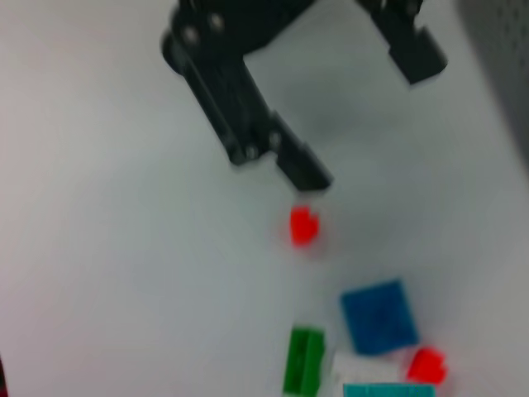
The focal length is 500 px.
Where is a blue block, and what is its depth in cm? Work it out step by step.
Location: (378, 320)
Edges: (370, 287), (388, 351)
Size in pixels = sqrt((388 - 370)**2 + (351 - 287)**2) = 66 px
Physical size ~ 3.3 cm
Depth = focal length * physical size / size in pixels = 500 * 3.3 / 66 = 25.0 cm
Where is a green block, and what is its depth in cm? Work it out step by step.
Location: (307, 343)
Edges: (287, 359), (320, 364)
Size in pixels = sqrt((320 - 287)**2 + (364 - 359)**2) = 33 px
Physical size ~ 1.7 cm
Depth = focal length * physical size / size in pixels = 500 * 1.7 / 33 = 25.8 cm
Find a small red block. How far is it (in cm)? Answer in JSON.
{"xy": [426, 368], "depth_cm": 24.4}
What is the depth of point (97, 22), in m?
0.320
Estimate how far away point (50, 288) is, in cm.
27.1
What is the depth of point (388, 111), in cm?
29.9
